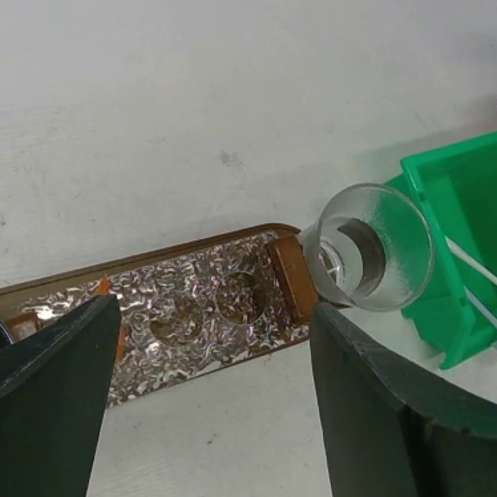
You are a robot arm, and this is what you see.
what's the side-to-side gap from the fingers to the green bin at (469, 188)
(in cm) right by 23.3
What is the forward (approach-axis) distance from the jaw tips to the green bin at (469, 188)? (in cm) Leave out the unit. 28.8
